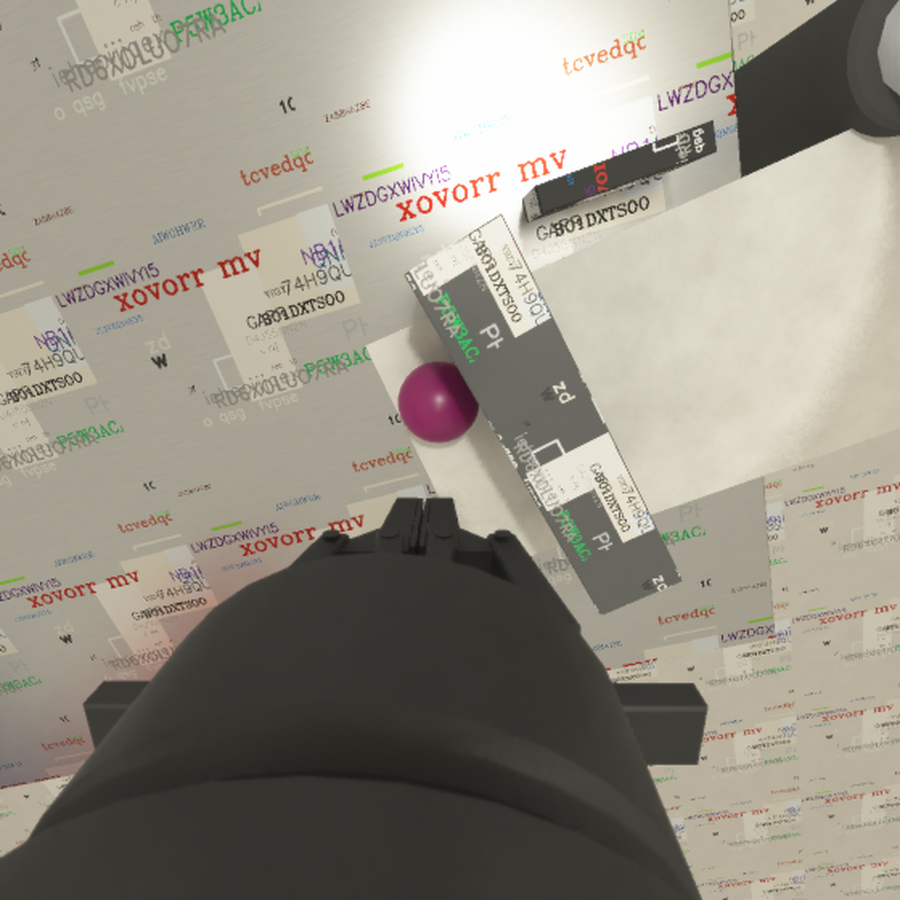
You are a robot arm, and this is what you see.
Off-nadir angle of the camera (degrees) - 21 degrees
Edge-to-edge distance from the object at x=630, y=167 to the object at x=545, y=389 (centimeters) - 2.4 cm
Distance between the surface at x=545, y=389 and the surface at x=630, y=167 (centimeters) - 12.7 cm
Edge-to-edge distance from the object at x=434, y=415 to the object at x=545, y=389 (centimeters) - 0.6 cm
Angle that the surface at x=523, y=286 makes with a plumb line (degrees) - 90 degrees
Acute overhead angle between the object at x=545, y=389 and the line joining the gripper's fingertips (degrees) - 60 degrees
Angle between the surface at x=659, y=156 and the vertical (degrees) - 90 degrees
